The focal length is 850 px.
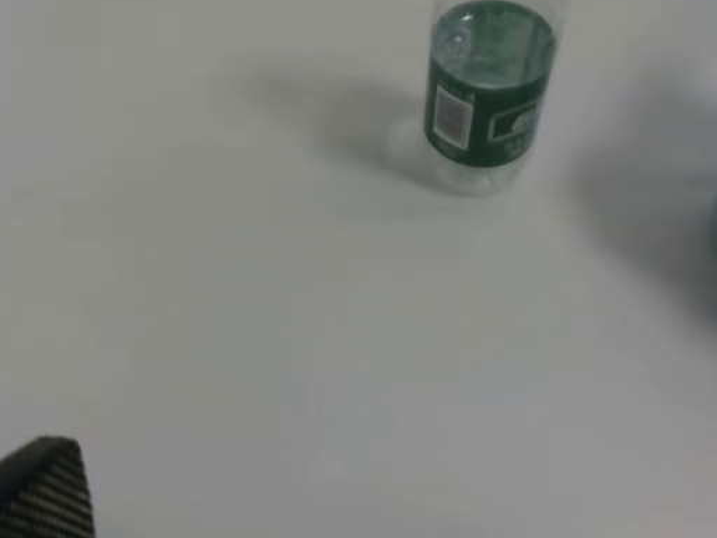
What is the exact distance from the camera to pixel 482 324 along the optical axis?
0.360 metres

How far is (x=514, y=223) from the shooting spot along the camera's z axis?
39.3cm

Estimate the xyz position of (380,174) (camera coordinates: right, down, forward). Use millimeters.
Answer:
(11, -46, 411)

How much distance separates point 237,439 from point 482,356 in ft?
0.345

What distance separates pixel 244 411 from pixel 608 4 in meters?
0.323

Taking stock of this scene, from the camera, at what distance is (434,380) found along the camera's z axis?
34.4cm

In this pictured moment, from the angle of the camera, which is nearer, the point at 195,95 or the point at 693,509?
the point at 693,509

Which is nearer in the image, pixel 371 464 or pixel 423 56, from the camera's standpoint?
pixel 371 464

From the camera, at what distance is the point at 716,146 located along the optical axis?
1.393 ft

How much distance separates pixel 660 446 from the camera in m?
0.327

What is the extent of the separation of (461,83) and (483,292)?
8.9 cm

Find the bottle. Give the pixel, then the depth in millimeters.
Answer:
[490,91], 342 millimeters

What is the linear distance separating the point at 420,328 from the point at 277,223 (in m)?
0.085

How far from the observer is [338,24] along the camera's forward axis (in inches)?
18.84

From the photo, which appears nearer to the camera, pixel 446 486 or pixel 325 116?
pixel 446 486

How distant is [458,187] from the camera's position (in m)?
0.396

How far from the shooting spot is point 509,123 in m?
0.358

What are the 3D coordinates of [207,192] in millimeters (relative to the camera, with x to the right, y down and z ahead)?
(-71, -36, 403)
